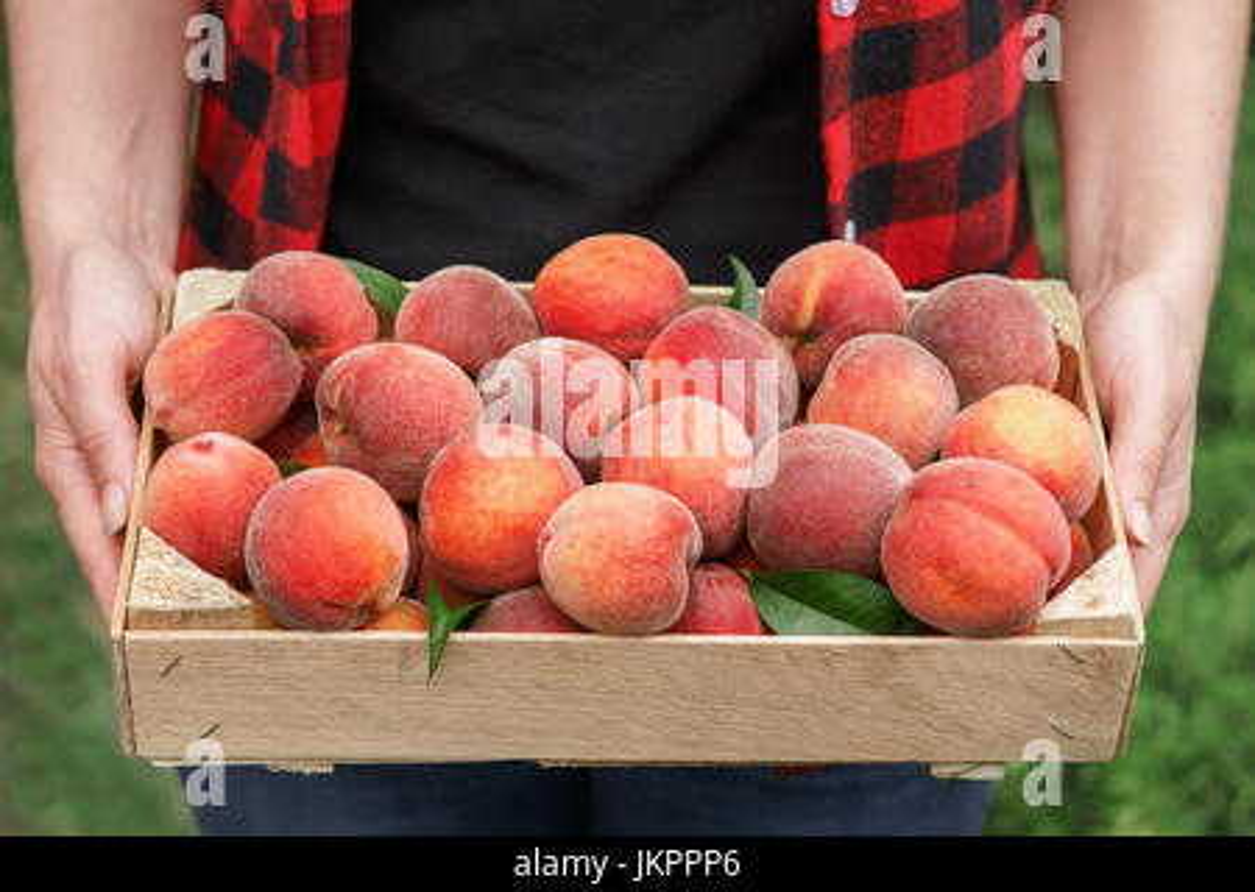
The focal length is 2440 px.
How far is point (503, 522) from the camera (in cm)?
96.2
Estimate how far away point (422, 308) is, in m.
1.06
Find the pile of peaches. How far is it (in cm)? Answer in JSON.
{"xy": [620, 444], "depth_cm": 98.7}
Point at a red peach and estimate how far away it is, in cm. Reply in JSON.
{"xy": [394, 411], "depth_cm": 99.3}
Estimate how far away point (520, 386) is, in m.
1.01
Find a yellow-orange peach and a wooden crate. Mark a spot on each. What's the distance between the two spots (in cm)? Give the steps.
Yellow-orange peach: pixel (974, 547), depth ≈ 93.3 cm
Wooden crate: pixel (623, 681), depth ≈ 95.3 cm
Difference across the image ≈ 14.4 cm
Depth difference = 95.3 - 93.3 = 2.0 cm
Straight-line distance = √(difference across the image² + depth difference²) = √(14.4² + 2.0²) = 14.5 cm
